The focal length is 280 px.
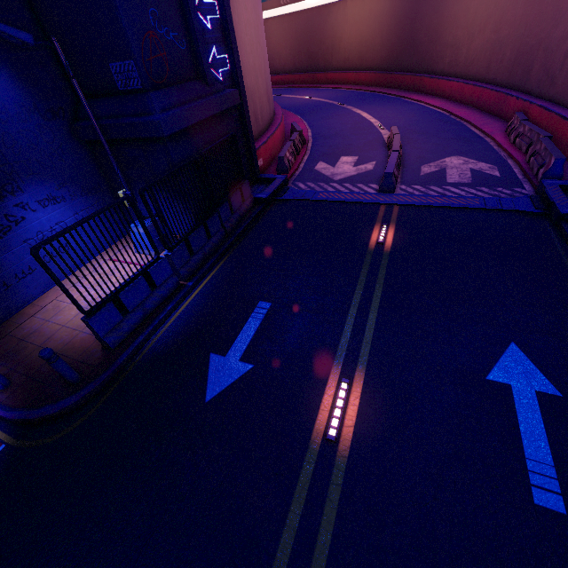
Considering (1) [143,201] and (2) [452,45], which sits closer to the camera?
(1) [143,201]

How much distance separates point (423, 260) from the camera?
8211 millimetres

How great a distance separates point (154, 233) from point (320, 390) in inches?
299

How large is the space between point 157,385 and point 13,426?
294 centimetres

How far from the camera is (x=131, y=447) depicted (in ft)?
17.2

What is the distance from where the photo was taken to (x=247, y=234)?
34.7 ft

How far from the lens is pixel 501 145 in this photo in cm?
1378

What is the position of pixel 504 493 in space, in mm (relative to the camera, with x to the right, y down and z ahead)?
(3176, 3023, 4090)

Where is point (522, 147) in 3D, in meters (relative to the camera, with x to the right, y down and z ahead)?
(10.79, -6.17, 12.86)

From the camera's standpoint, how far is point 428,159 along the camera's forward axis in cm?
1395

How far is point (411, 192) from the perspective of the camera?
37.9 ft

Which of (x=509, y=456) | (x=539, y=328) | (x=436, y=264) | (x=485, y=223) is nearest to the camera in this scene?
(x=509, y=456)

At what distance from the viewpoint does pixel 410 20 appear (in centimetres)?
2536

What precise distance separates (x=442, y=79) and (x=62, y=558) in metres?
31.7

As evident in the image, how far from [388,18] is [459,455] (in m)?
37.3

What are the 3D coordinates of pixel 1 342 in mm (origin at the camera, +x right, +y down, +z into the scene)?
(-7508, 1544, 7543)

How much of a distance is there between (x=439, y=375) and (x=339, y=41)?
4192 cm

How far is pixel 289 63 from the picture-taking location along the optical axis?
134 ft

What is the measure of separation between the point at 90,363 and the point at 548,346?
32.4ft

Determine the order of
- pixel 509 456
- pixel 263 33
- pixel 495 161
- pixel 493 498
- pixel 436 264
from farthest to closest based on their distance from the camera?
pixel 263 33 → pixel 495 161 → pixel 436 264 → pixel 509 456 → pixel 493 498

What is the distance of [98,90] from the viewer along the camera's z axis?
335 inches

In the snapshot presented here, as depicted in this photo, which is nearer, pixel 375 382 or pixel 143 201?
pixel 375 382

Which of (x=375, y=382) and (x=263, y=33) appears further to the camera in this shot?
(x=263, y=33)
